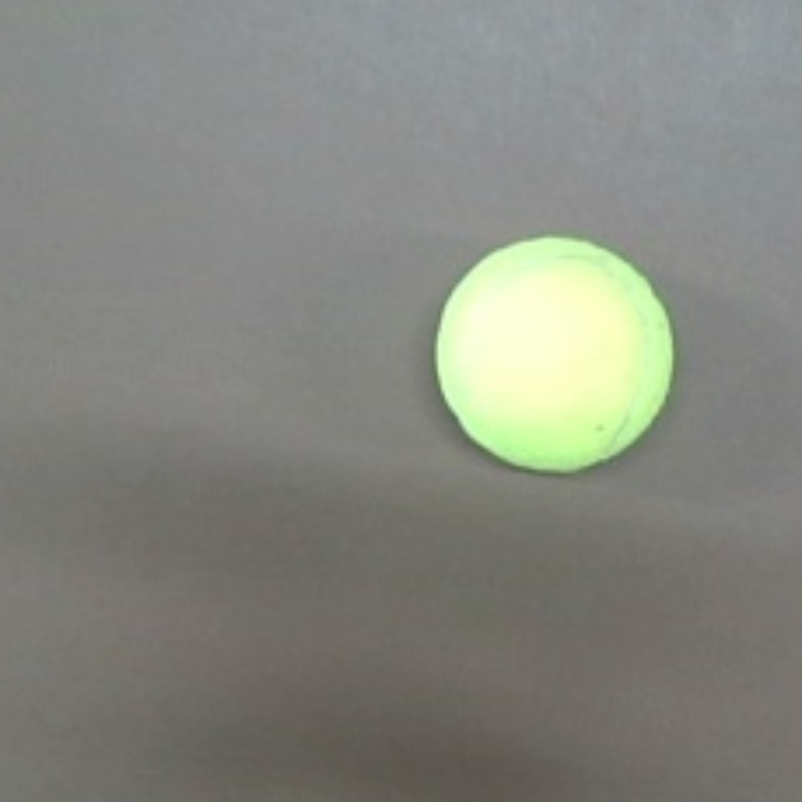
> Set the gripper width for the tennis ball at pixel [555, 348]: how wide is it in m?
around 0.066 m
